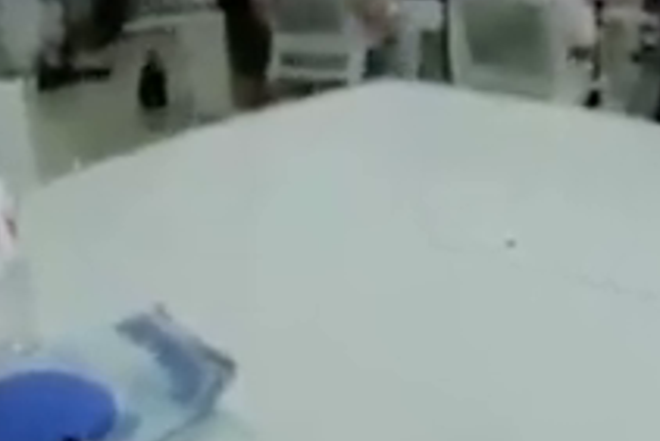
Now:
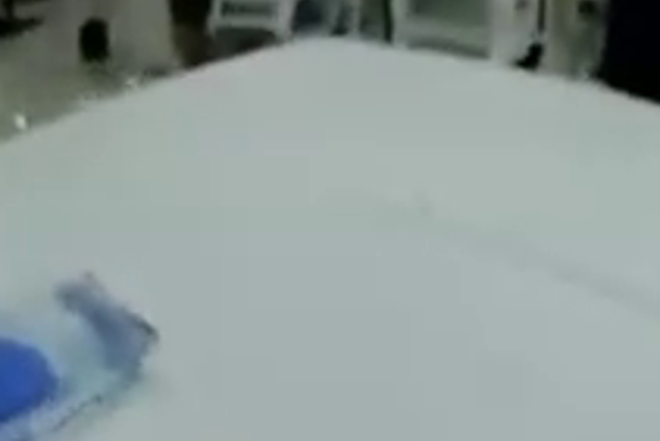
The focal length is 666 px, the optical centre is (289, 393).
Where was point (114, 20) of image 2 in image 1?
[172, 70]
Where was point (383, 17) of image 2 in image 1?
[441, 65]
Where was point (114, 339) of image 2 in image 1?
[187, 373]
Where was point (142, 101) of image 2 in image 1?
[207, 138]
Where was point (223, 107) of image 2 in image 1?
[292, 147]
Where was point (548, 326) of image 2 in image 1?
[646, 364]
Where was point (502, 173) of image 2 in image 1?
[582, 210]
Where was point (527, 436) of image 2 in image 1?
out of view
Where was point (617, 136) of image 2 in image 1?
out of view
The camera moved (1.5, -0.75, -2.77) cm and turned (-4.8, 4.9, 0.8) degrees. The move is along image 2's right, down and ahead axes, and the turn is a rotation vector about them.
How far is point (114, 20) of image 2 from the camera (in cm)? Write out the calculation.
In image 1: (172, 70)
Lens distortion: too large to triangulate
Depth by eye ~ 416.5 cm
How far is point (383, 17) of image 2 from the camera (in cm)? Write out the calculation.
In image 1: (441, 65)
Lens distortion: too large to triangulate
Depth by eye ~ 328.7 cm
